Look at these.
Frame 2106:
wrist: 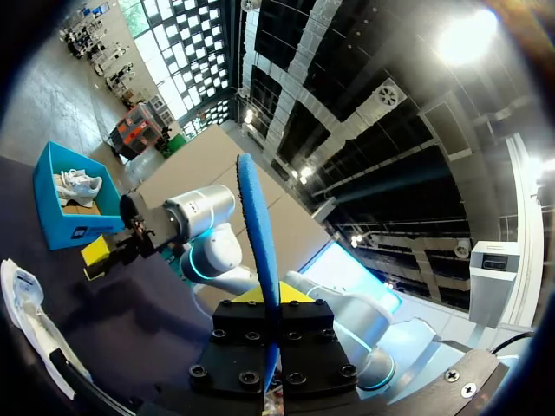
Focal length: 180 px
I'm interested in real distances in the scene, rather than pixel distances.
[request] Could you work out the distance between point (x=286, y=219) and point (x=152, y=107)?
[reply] Approximately 3.40 m.
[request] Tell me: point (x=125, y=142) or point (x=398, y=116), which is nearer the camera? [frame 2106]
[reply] Point (x=125, y=142).
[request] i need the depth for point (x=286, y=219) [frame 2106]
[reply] Approximately 2.18 m.
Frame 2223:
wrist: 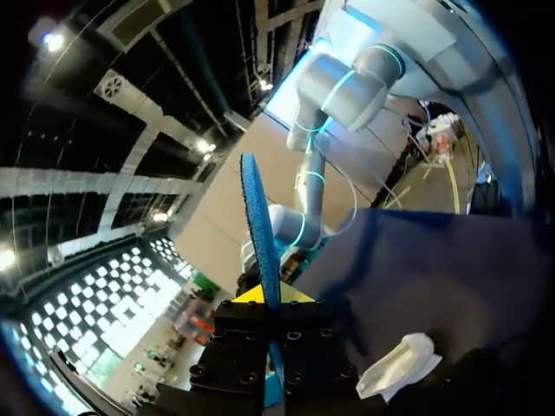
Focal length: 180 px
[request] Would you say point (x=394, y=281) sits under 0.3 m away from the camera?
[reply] No.
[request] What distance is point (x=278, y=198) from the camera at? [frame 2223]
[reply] Approximately 2.18 m.
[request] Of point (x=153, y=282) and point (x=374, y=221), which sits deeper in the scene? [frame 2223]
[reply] Point (x=153, y=282).
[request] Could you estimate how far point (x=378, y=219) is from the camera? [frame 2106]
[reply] Approximately 5.76 m.
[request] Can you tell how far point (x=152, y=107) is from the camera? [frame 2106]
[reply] Approximately 2.59 m.
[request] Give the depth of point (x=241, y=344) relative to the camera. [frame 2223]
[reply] Approximately 0.06 m.
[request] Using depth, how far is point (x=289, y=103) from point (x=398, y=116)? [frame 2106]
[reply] Approximately 3.35 m.
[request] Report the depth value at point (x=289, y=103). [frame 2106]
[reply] Approximately 5.02 m.
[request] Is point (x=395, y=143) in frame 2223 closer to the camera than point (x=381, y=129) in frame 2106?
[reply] Yes.
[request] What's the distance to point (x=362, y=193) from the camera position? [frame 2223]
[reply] Approximately 2.20 m.
